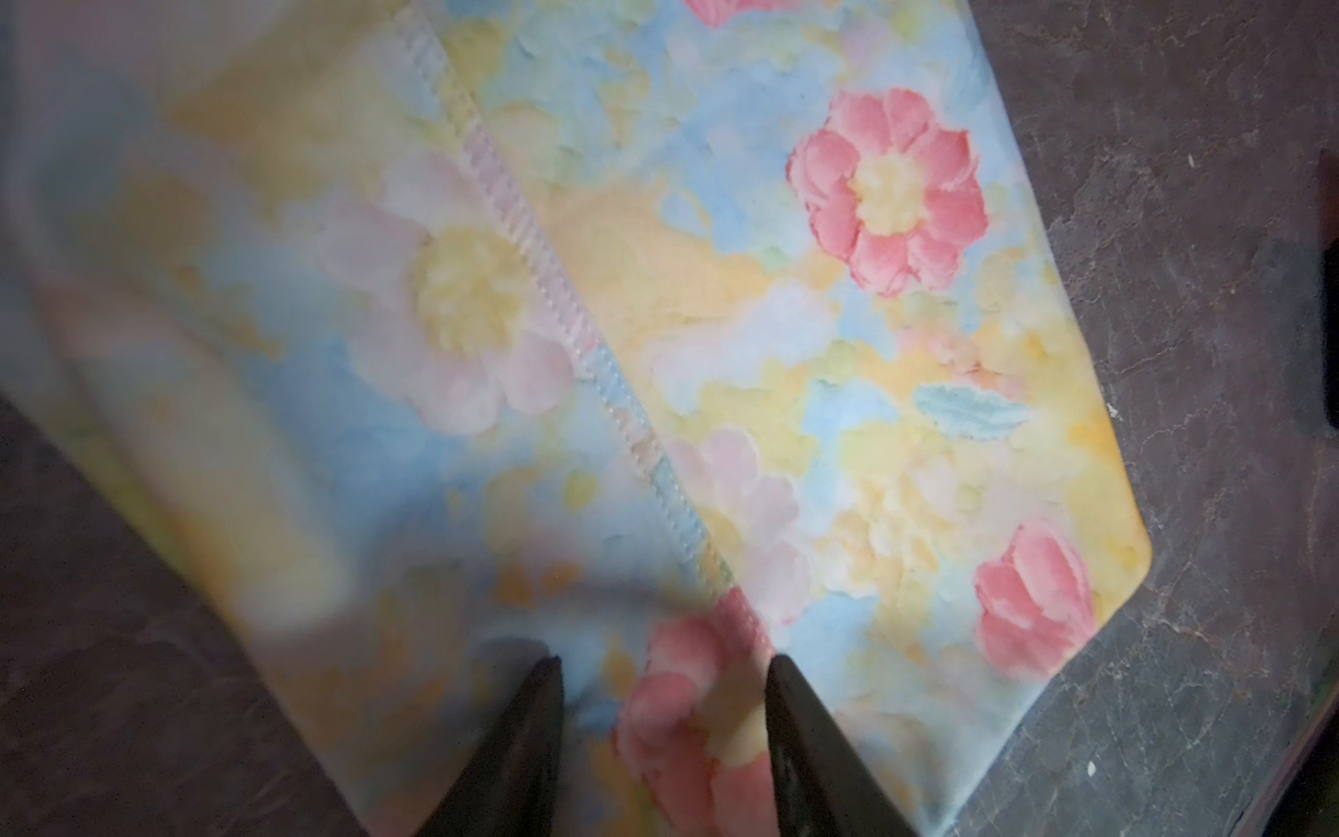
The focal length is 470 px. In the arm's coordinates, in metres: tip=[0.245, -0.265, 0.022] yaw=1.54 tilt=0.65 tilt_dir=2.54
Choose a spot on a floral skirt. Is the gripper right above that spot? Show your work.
Floral skirt: pixel (797, 363)
Where the gripper would land: (650, 675)
Offset right in the image ≈ 0.033 m
Offset up in the image ≈ 0.063 m
Image right, in the arm's axes = (cos(yaw), sin(yaw)) = (cos(1.54), sin(1.54)) = (0.031, 1.000)
Image up, in the arm's axes = (-sin(yaw), cos(yaw)) = (-1.000, 0.031)
Move = offset right × image right + offset up × image up = 0.033 × (0.031, 1.000) + 0.063 × (-1.000, 0.031) = (-0.062, 0.035) m
New position = tip + move = (0.245, -0.265) + (-0.062, 0.035) = (0.183, -0.230) m
Distance to move = √((-0.062)² + 0.035²) = 0.071 m
Lined up (within 0.02 m)? 0.071 ≥ 0.02, so no
